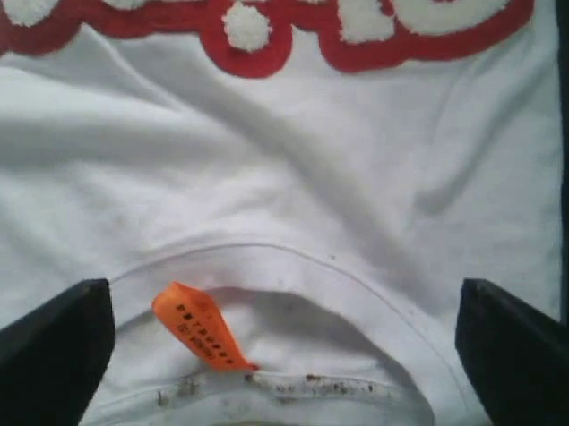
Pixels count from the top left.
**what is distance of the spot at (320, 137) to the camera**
191 millimeters

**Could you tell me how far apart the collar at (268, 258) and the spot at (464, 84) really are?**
117 millimeters

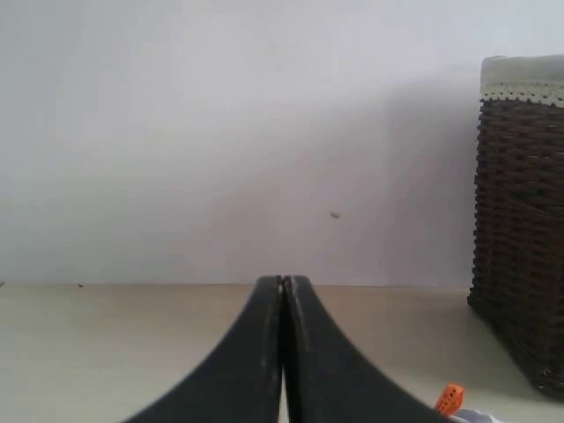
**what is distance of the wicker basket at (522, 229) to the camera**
506 millimeters

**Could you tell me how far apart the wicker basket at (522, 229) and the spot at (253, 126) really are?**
377 millimeters

